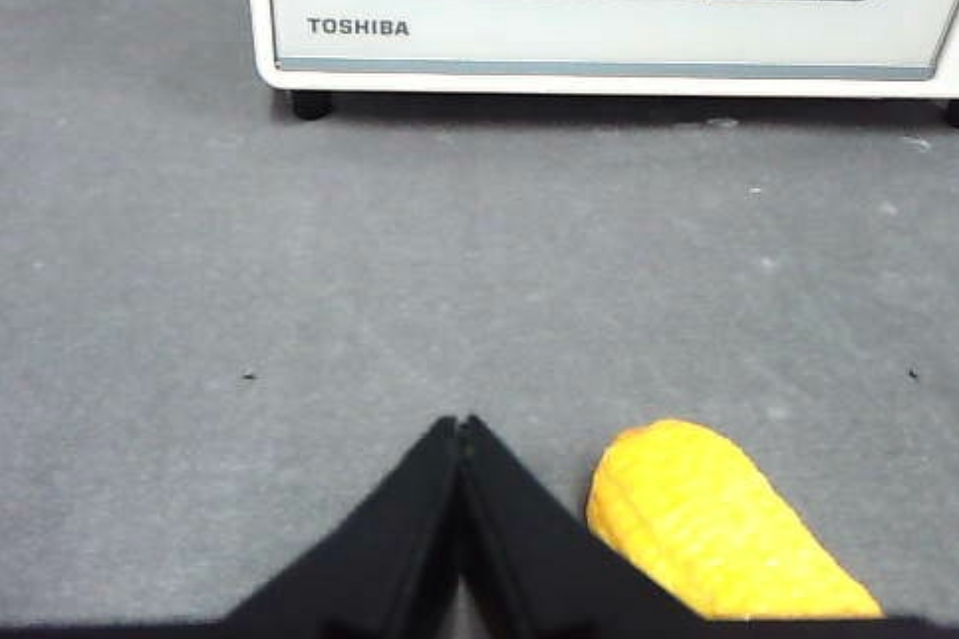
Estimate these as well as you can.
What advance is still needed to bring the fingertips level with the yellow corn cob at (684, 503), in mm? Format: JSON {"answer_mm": 72}
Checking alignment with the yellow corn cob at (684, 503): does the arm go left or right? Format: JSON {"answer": "right"}
